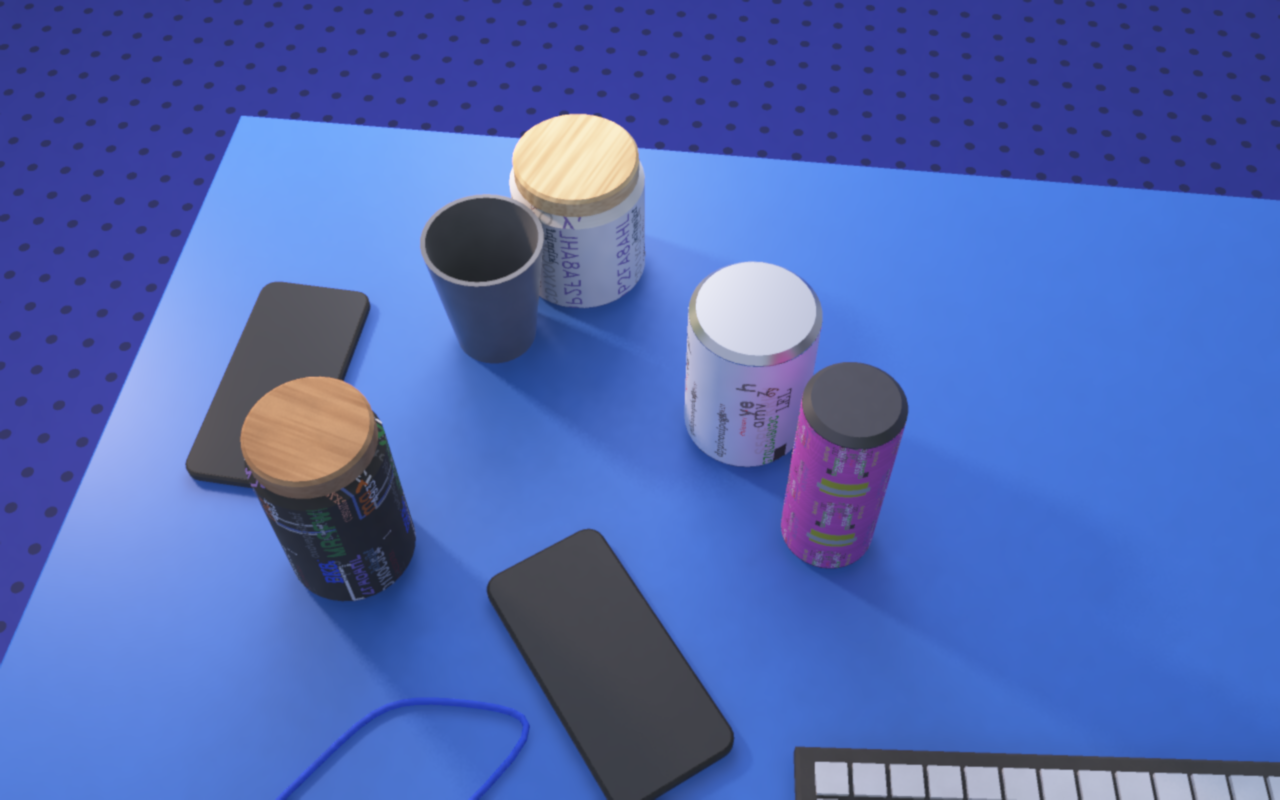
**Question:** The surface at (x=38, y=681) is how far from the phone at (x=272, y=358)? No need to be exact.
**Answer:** 0.23 meters

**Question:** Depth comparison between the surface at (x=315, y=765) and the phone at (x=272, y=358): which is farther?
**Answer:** the phone at (x=272, y=358)

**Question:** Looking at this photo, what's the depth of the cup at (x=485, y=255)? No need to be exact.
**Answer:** 0.81 meters

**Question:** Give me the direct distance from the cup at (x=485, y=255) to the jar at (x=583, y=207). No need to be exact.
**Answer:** 0.08 meters

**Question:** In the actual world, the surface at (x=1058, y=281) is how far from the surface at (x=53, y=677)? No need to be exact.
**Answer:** 0.66 meters

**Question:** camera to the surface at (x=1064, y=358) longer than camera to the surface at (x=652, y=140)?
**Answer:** no

